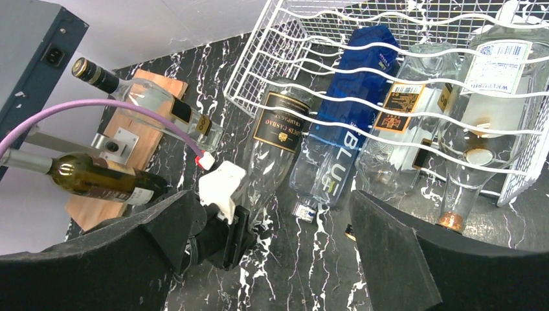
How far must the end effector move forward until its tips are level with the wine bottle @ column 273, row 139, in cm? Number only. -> 22.6
